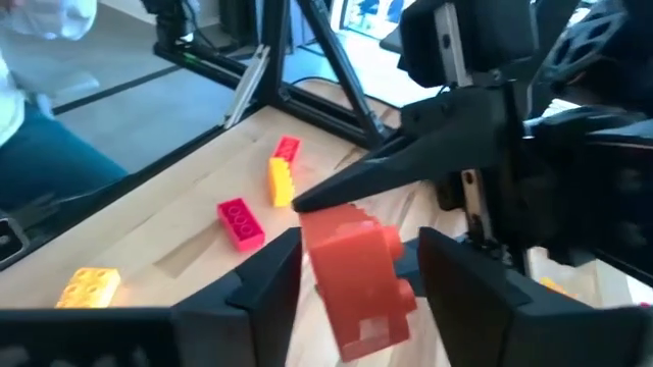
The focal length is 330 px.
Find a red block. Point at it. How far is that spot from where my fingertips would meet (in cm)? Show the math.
Where the fingertips would meet: pixel (364, 241), depth: about 10.9 cm
Red block: pixel (246, 232), depth: about 37.5 cm
Ahead = object depth - fingertip depth = 37.5 - 10.9 = 26.6 cm
Right of the fingertips: about -10.8 cm
Down from the fingertips: about 3.6 cm
Distance = sqrt(ahead^2 + right^2 + down^2) = sqrt(26.6^2 + (-10.8)^2 + 3.6^2) = 28.9 cm
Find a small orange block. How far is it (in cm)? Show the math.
Position in the image: (354, 248)
Opposite edges: (319, 289), (393, 265)
Size in pixels = sqrt((393 - 319)^2 + (289 - 265)^2) = 78 px
Real size: about 2.3 cm
Distance = focal length * real size / size in pixels = 330 * 2.3 / 78 = 9.7 cm
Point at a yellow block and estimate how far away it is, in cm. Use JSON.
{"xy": [94, 283], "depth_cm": 29.8}
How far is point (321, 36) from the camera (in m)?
0.50
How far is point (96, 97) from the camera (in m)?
1.87
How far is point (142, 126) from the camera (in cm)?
175.8
